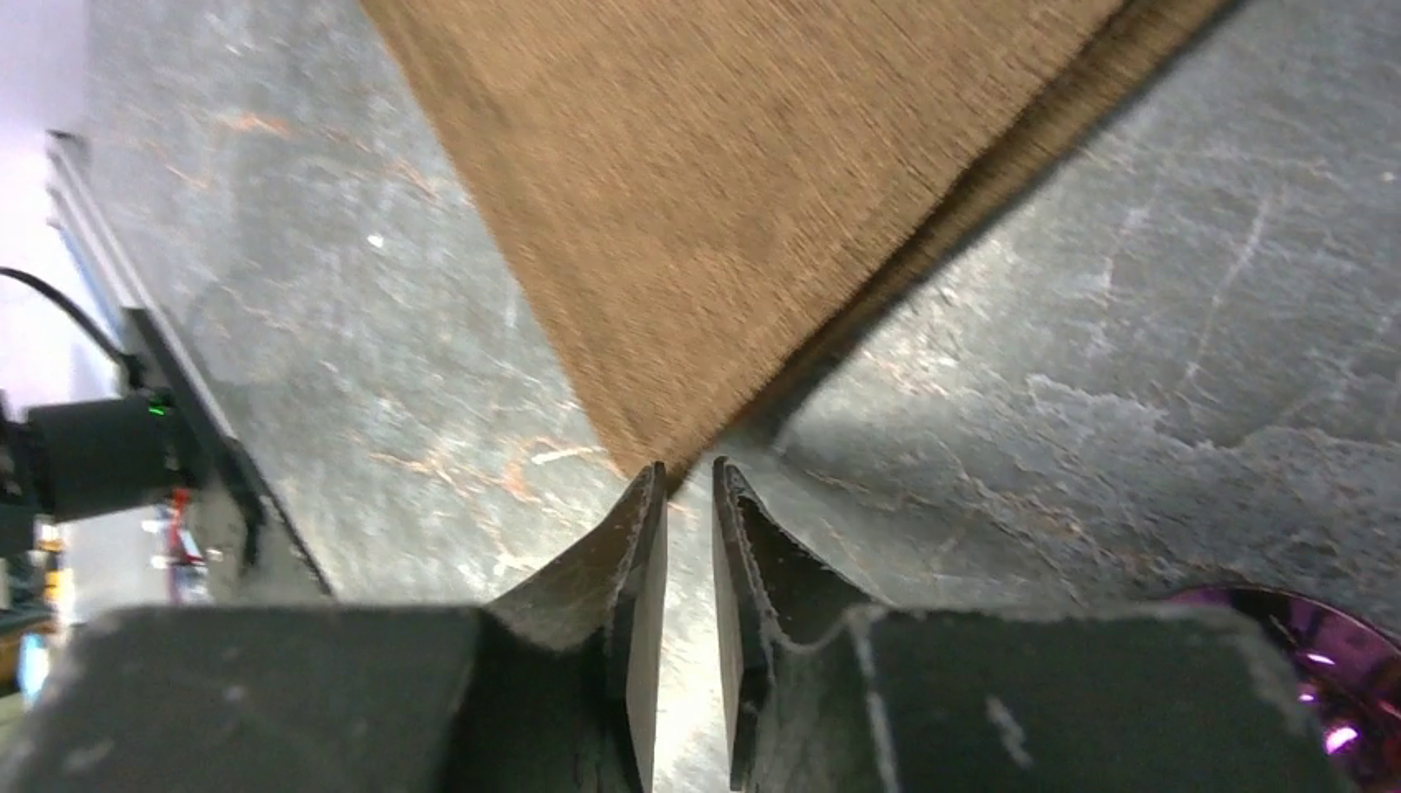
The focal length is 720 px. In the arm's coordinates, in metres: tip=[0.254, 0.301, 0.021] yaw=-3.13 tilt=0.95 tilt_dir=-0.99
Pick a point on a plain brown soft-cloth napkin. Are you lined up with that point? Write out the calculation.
Plain brown soft-cloth napkin: pixel (732, 157)
Where the gripper would land, going straight down: (736, 464)
Offset right in the picture ≈ 0.003 m
Offset up in the picture ≈ 0.067 m
Picture right, in the arm's axes = (cos(yaw), sin(yaw)) = (cos(-3.13), sin(-3.13)) = (-1.000, -0.012)
Picture up, in the arm's axes = (-sin(yaw), cos(yaw)) = (0.012, -1.000)
Move = offset right × picture right + offset up × picture up = 0.003 × (-1.000, -0.012) + 0.067 × (0.012, -1.000) = (-0.002, -0.067) m
Goal = tip + move = (0.254, 0.301) + (-0.002, -0.067) = (0.252, 0.234) m
Distance to move = √((-0.002)² + (-0.067)²) = 0.067 m
Lined up (within 0.02 m)? 0.067 ≥ 0.02, so no
